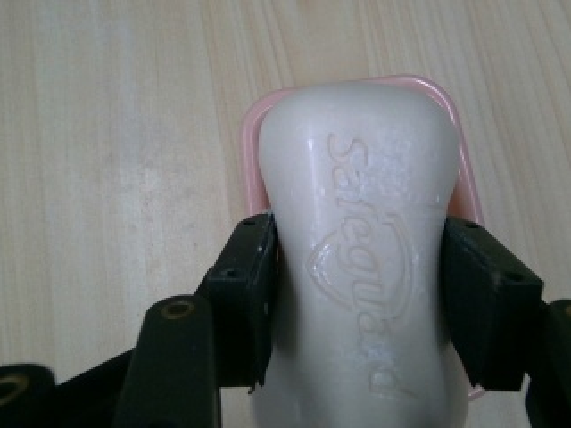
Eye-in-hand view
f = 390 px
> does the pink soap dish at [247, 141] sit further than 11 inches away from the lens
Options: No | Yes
No
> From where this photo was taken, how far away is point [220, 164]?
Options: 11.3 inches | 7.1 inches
7.1 inches
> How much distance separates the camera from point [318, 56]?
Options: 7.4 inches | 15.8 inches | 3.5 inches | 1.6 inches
7.4 inches
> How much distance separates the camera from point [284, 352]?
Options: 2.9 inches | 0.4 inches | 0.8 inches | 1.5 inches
2.9 inches
